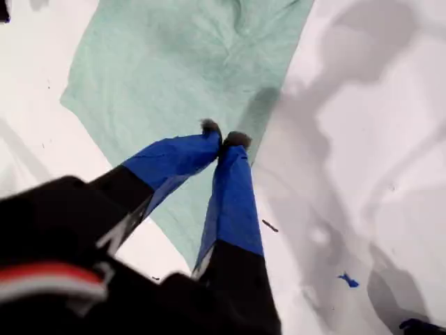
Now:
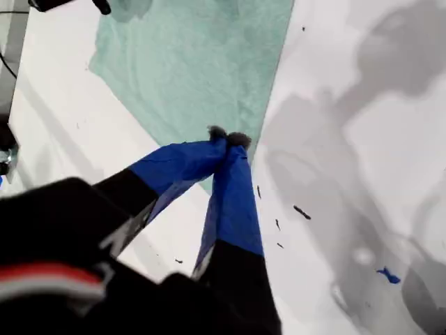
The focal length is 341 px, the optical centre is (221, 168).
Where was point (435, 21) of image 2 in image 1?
[375, 49]
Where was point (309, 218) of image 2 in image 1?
[277, 231]
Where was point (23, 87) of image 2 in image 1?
out of view
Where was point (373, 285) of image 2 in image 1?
[336, 286]
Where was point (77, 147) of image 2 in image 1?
[44, 167]
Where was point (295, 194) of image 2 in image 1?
[262, 206]
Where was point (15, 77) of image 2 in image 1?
out of view
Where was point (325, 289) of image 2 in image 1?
[294, 293]
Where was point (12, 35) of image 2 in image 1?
out of view
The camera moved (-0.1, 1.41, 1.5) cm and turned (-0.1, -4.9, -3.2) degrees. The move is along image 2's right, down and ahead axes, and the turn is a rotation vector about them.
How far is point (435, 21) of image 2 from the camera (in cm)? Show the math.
Same point in image 1: (375, 49)
Lens distortion: small
Without the rotation = (375, 49) rotated by (0.1, 4.9, 3.2) degrees = (419, 53)
Disparity in y = 53 - 21 = 32 px
Pixels from centre = 53 - 168 = -115 px
Depth = (focal length * move down - pixels from centre * move ahead) / disparity = (341 * 1.41 - (-115) * 1.5) / 32 = (480.81 - (-172.5)) / 32 = 653.31 / 32 = 20.4 cm
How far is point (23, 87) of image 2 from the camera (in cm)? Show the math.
Same point in image 1: out of view, so can't triangulate
Depth by eye: about 53.5 cm
